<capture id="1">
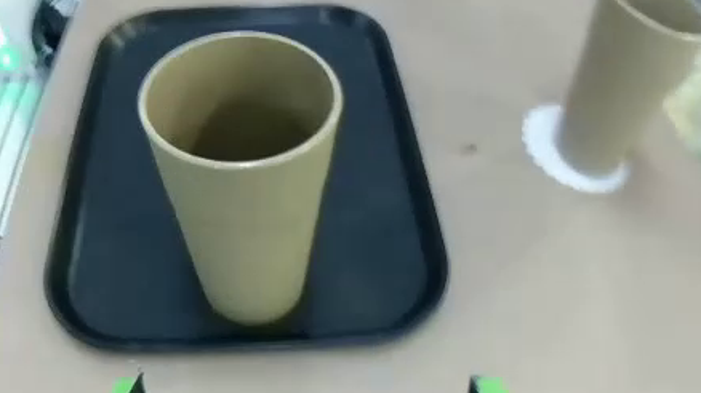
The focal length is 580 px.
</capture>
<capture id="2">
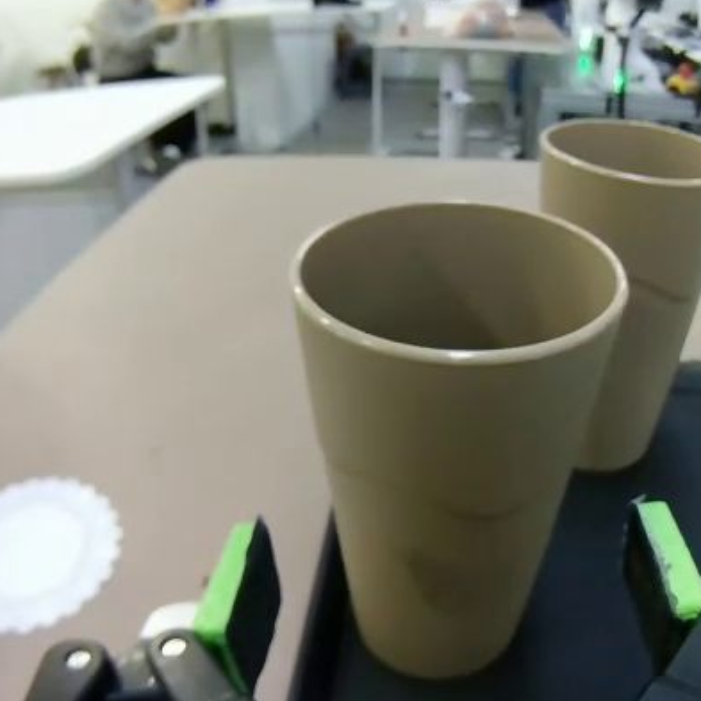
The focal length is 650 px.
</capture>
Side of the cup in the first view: left.
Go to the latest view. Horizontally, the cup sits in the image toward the right.
